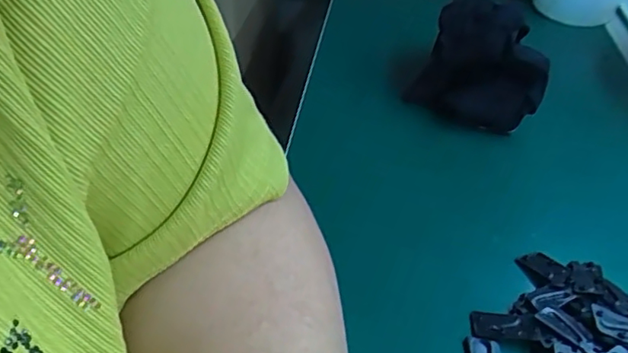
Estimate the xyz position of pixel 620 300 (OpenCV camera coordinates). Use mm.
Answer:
(167, 68, 310)

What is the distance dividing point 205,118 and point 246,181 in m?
0.033

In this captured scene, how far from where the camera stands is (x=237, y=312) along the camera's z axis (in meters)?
0.217

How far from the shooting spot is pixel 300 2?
107.3cm

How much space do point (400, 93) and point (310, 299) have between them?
1.050 ft

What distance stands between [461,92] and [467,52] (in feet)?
0.102

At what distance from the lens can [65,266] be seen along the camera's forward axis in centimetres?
16.7

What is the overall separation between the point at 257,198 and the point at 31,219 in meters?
0.101

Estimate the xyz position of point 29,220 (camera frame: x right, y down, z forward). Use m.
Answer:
(-0.075, 0.012, 0.159)

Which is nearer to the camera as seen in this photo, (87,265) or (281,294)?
(87,265)

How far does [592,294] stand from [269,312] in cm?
19.9

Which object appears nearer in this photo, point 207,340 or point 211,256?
point 207,340

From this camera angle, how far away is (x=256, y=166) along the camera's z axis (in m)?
0.243

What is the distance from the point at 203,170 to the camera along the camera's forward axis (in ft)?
0.708

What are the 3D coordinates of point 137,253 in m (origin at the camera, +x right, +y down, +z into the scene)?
(-0.065, 0.029, 0.220)

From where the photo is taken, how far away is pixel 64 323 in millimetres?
170

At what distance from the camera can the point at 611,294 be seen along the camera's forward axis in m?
0.317

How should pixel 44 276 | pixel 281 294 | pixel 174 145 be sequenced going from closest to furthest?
pixel 44 276 → pixel 174 145 → pixel 281 294

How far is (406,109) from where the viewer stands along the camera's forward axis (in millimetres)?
494

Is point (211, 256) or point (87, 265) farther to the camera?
point (211, 256)

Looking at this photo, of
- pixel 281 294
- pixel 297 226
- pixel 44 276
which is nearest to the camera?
pixel 44 276

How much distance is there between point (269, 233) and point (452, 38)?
0.911 feet

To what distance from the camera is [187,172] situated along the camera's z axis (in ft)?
0.705
